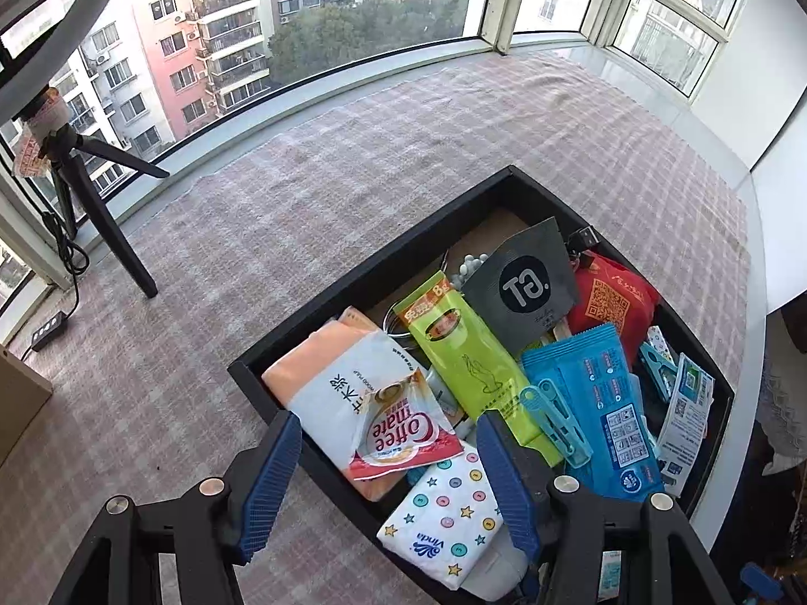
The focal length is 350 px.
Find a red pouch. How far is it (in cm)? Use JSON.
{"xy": [616, 297], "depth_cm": 22.4}
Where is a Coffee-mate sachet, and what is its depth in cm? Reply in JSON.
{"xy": [406, 433], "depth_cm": 20.0}
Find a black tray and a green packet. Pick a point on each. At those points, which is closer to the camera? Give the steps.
Black tray: at (372, 268), depth: about 25.4 cm
Green packet: at (469, 359), depth: about 21.4 cm
Compare the depths: 21.4 < 25.4
Closer to the camera: green packet
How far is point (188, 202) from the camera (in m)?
0.325
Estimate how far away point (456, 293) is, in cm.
23.6
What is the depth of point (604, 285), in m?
0.229
